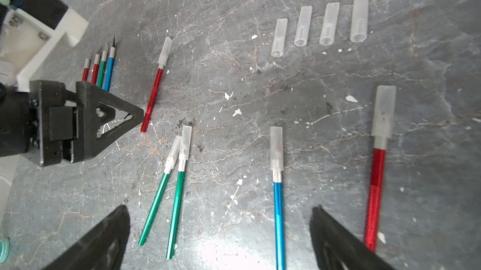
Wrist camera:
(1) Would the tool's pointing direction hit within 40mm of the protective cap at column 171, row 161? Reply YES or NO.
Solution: NO
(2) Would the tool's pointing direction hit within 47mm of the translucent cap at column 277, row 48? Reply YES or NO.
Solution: NO
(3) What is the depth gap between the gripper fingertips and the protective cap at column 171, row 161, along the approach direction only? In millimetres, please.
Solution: I'd say 118mm.
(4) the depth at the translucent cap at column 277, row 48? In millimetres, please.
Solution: 198mm, roughly.
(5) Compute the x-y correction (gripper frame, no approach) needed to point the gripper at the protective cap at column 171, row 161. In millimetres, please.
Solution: The gripper should go 66mm to the left and 69mm down.
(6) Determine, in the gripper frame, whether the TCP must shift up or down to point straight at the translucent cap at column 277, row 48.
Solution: It's up in the gripper's frame.
